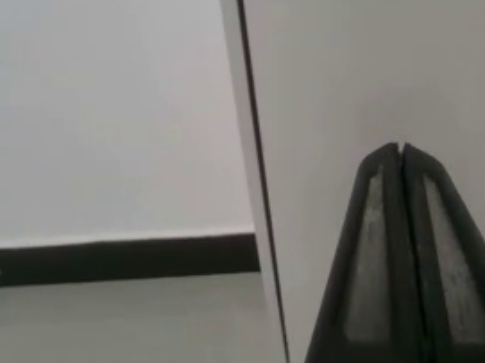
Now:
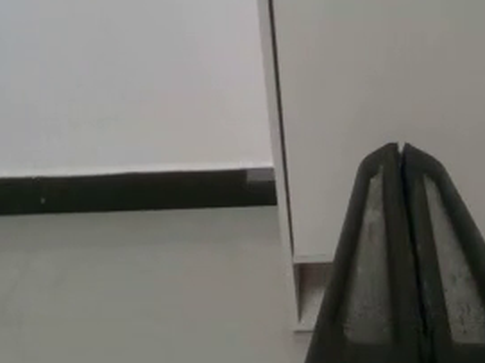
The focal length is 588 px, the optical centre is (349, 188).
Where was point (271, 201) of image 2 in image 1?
[262, 270]
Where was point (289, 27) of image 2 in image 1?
[273, 127]
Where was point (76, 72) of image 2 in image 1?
[27, 135]
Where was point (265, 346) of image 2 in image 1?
out of view
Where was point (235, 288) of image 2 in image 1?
out of view
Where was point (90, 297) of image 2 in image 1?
out of view
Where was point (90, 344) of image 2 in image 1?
out of view
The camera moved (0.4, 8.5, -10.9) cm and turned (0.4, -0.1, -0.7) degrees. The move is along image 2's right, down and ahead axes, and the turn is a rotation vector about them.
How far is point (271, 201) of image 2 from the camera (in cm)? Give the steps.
In image 1: (262, 270)
Lens distortion: small
Corrected for the turn = (262, 270) rotated by (-0.4, 0.1, 0.7) degrees = (262, 273)
Shift in y = 273 - 201 = 72 px
Pixels from centre = 273 - 188 = 85 px
Depth = (focal length · move down - pixels from centre · move ahead) / shift = (588 · 8.5 - 85 · (-10.9)) / 72 = (4998 - (-926.5)) / 72 = 5924.5 / 72 = 82.3 cm
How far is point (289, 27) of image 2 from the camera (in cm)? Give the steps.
In image 1: (273, 127)
Lens distortion: small
Corrected for the turn = (273, 127) rotated by (-0.4, 0.1, 0.7) degrees = (275, 130)
Shift in y = 130 - 27 = 103 px
Pixels from centre = 130 - 188 = -58 px
Depth = (focal length · move down - pixels from centre · move ahead) / shift = (588 · 8.5 - (-58) · (-10.9)) / 103 = (4998 - 632.2) / 103 = 4365.8 / 103 = 42.4 cm
